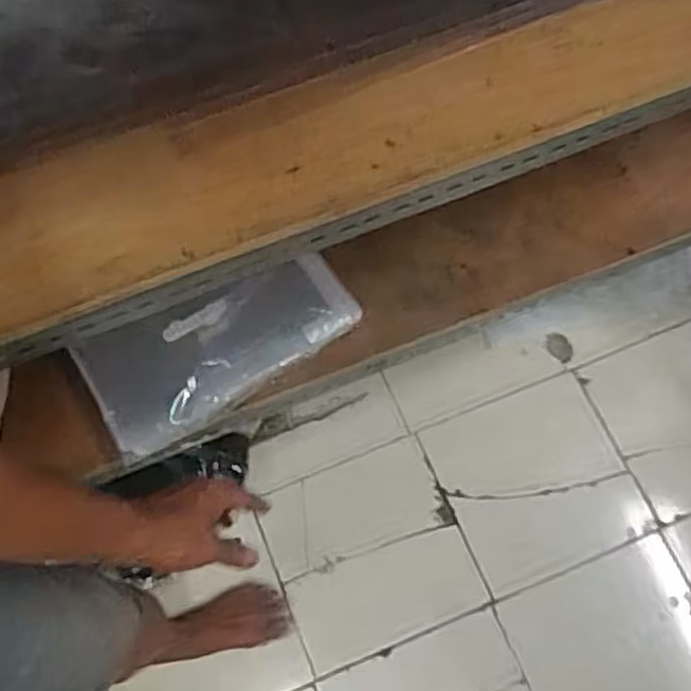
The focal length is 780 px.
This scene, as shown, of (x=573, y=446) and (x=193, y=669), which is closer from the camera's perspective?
(x=193, y=669)

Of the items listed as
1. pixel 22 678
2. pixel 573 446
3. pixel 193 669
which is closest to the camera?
pixel 22 678

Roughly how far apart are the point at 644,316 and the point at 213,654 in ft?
3.021

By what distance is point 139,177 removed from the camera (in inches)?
24.63

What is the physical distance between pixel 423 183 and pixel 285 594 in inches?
31.28

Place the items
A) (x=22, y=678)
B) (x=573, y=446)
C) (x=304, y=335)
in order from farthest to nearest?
(x=573, y=446) → (x=304, y=335) → (x=22, y=678)

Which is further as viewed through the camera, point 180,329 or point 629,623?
point 629,623

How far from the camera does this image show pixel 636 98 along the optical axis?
0.667 metres

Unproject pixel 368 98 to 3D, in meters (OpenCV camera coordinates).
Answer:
(0.019, -0.207, 0.656)

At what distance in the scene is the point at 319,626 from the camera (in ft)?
3.970

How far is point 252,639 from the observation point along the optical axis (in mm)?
1180

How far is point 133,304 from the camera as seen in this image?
2.003 ft

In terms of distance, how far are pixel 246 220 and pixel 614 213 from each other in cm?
63.7

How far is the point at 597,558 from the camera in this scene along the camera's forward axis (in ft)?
4.116

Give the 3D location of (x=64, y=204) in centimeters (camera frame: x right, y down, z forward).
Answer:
(-22.3, -11.2, 61.5)

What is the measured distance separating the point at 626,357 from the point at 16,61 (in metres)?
1.090

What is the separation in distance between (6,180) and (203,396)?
354 millimetres

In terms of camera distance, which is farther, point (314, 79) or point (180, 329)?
point (180, 329)

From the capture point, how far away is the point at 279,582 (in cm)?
122.4

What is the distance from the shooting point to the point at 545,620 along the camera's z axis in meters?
1.218

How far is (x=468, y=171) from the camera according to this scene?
0.652 metres

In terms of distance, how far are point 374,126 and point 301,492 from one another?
2.522ft

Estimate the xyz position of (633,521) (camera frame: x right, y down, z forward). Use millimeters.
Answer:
(462, 282, 1272)
